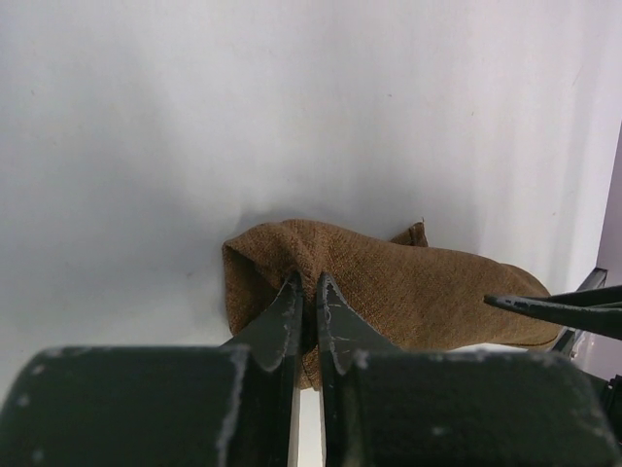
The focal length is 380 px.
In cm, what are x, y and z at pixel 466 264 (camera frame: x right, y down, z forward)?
(7.7, 1.7, 18.7)

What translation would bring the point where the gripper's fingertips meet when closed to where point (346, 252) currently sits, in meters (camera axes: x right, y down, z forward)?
(0.016, -0.008, 0.005)

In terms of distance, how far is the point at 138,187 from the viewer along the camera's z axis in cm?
11.6

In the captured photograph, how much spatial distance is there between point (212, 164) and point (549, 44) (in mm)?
320

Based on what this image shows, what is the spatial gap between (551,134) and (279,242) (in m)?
0.342

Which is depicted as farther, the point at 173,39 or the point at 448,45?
the point at 448,45

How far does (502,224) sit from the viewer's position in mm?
314

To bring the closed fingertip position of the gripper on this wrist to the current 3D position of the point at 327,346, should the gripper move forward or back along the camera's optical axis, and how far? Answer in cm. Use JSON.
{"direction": "back", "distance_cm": 7.2}

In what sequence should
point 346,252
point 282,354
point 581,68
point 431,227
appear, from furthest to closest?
point 581,68 > point 431,227 > point 346,252 > point 282,354

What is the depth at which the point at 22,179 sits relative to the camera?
9.6 centimetres

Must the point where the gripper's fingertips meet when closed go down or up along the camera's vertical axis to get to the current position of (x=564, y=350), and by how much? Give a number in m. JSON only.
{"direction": "down", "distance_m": 0.155}

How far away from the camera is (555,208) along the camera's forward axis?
410mm

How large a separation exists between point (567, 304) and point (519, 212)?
19.3 centimetres

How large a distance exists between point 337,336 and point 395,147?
135 mm

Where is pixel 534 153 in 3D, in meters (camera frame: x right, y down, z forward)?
(0.198, -0.068, 0.334)

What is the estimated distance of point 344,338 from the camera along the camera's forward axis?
0.273 ft

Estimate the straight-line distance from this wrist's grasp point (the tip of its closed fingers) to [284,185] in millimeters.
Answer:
37

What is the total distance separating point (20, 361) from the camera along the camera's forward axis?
103 millimetres

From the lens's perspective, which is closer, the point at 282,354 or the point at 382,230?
the point at 282,354

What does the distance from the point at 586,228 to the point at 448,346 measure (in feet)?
1.583

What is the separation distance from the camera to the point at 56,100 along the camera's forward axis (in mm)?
98

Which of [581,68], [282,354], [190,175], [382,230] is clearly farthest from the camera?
[581,68]

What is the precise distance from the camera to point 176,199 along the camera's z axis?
0.124 metres

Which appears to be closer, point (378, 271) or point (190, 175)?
point (190, 175)

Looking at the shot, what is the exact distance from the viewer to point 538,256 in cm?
40.2

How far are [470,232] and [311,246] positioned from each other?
0.589 ft

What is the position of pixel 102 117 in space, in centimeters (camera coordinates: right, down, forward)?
(-5.9, -3.1, 10.6)
